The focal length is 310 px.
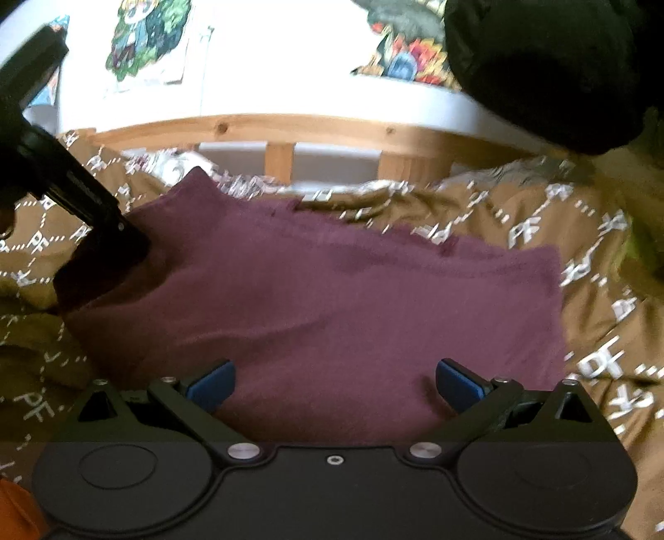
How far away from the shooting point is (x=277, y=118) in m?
0.456

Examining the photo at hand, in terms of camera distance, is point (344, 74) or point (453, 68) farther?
point (344, 74)

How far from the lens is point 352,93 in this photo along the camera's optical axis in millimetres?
483

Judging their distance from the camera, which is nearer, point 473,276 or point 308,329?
point 308,329

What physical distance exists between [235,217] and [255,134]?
0.816 feet

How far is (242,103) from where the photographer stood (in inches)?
19.88

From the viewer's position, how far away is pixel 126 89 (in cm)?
48.6

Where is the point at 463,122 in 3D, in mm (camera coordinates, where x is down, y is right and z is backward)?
(-300, 234, -479)

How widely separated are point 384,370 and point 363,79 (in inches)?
20.18

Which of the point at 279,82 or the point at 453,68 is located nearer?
the point at 453,68

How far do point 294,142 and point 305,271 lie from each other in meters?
0.313

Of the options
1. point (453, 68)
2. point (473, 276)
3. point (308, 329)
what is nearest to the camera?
point (308, 329)

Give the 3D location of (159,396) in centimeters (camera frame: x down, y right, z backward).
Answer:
(3.1, -5.0, -7.4)

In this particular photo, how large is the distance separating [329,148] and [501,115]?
0.957 ft

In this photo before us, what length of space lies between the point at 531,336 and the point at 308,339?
15.5 centimetres

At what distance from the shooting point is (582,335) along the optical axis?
0.167 m

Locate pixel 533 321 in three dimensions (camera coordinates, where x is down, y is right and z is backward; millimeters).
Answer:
(25, 140, -189)

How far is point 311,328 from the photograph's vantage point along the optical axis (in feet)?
0.694

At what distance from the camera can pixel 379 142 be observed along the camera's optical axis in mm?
458

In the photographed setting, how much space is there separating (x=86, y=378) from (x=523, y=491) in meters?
0.263

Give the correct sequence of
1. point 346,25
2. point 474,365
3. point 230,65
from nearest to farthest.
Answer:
1. point 474,365
2. point 346,25
3. point 230,65

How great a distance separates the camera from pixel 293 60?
46.3cm

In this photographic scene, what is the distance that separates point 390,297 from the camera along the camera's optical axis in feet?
0.782
